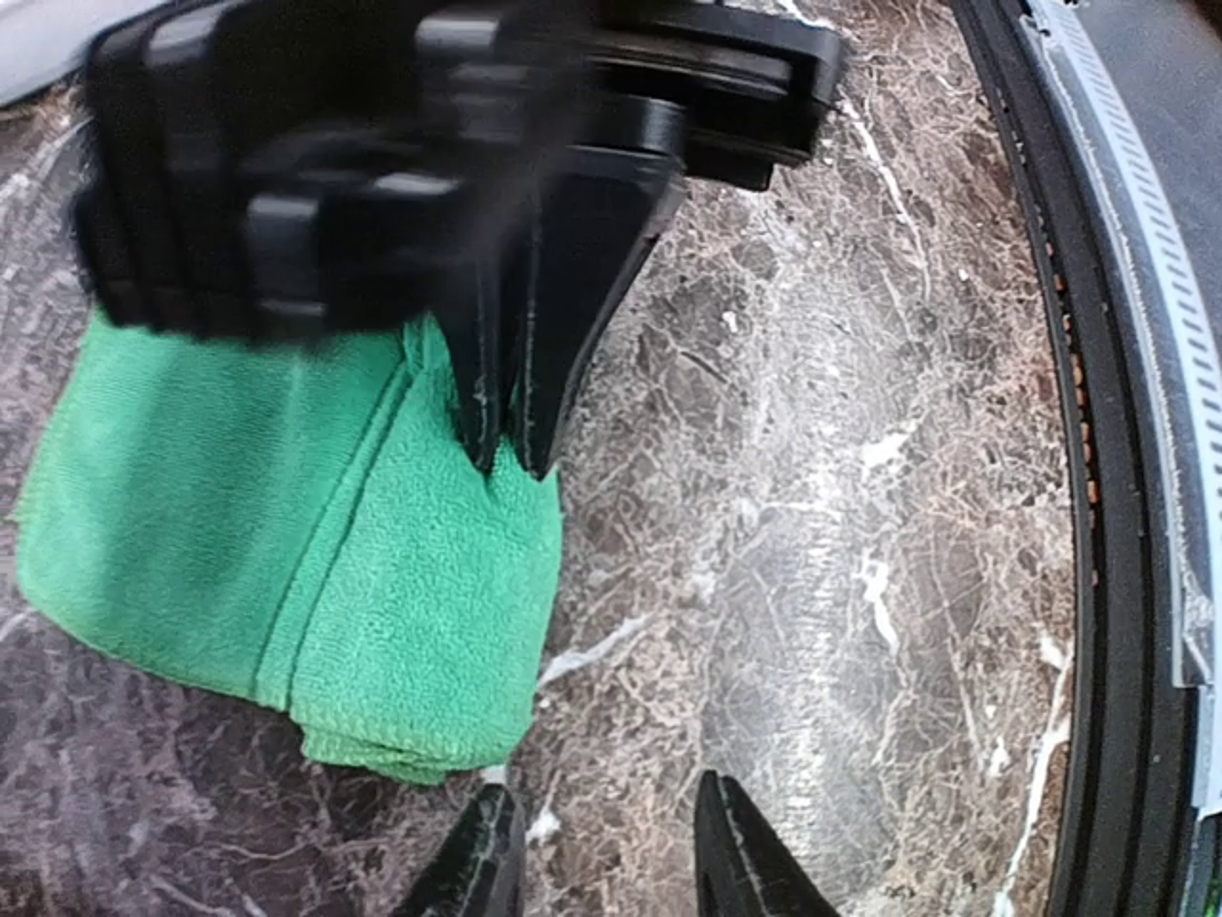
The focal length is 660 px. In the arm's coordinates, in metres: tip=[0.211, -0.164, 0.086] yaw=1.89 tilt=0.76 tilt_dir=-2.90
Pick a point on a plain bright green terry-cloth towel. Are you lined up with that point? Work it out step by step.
Plain bright green terry-cloth towel: pixel (270, 526)
Going straight down, the gripper lands at: (590, 757)
Error right in the image ≈ -0.092 m
Error up in the image ≈ 0.061 m
Image right, in the arm's axes = (cos(yaw), sin(yaw)) = (cos(1.89), sin(1.89)) = (-0.314, 0.949)
Image up, in the arm's axes = (-sin(yaw), cos(yaw)) = (-0.949, -0.314)
Move = error right × image right + error up × image up = -0.092 × (-0.314, 0.949) + 0.061 × (-0.949, -0.314) = (-0.029, -0.106) m
Goal = tip + move = (0.211, -0.164) + (-0.029, -0.106) = (0.182, -0.270) m
Length of the move = √((-0.029)² + (-0.106)²) = 0.110 m
Lined up (within 0.02 m)? 0.110 ≥ 0.02, so no
